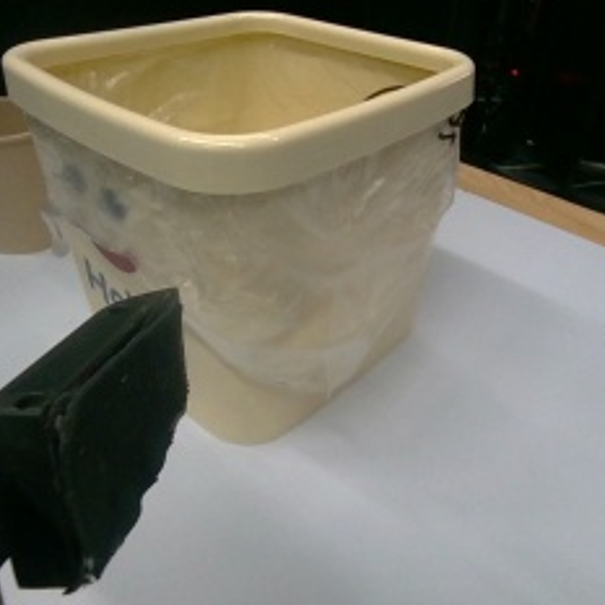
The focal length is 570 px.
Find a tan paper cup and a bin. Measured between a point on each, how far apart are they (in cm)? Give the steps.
Tan paper cup: pixel (6, 162), depth ~ 32.4 cm
Bin: pixel (216, 206), depth ~ 17.9 cm
Difference in the image plane ~ 16.7 cm
Depth difference = 32.4 - 17.9 = 14.5 cm
Total distance = sqrt(difference in the image plane**2 + depth difference**2) = sqrt(16.7**2 + 14.5**2) = 22.1 cm
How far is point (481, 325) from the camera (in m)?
0.343
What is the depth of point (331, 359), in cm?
23.4
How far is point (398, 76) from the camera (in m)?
0.281
